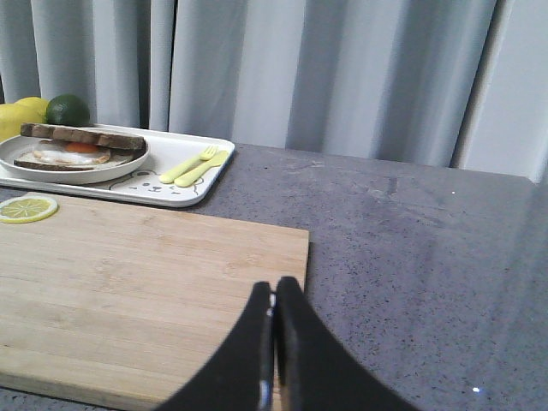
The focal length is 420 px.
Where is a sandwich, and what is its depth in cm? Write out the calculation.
Position in the image: (71, 149)
Opposite edges: (78, 171), (82, 128)
Size in pixels = √((82 − 78)² + (171 − 128)²) = 43 px
Physical size ≈ 6.1 cm
Distance = focal length × physical size / size in pixels = 420 × 6.1 / 43 = 59.6 cm
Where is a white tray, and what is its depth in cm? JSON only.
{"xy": [139, 187], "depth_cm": 56.3}
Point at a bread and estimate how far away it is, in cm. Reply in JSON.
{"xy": [111, 139], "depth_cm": 57.9}
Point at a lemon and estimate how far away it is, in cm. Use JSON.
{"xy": [27, 209], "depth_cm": 44.8}
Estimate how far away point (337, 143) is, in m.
0.79
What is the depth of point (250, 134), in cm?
82.2
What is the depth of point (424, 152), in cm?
78.1
